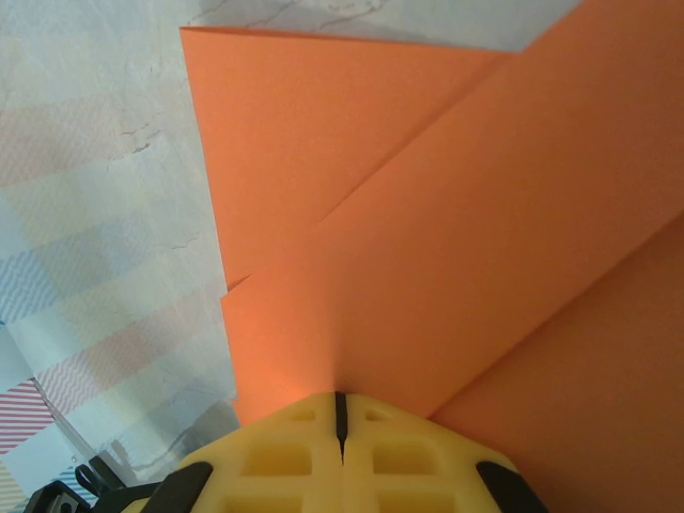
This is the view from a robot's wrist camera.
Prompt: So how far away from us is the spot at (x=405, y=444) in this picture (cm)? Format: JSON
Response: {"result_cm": 7.0}

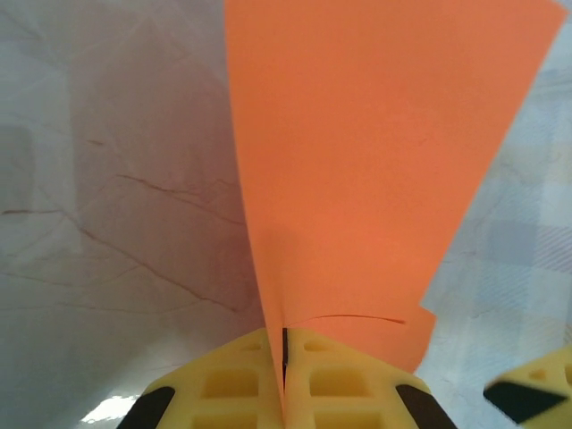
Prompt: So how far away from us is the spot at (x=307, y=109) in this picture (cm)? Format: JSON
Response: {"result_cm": 9.6}

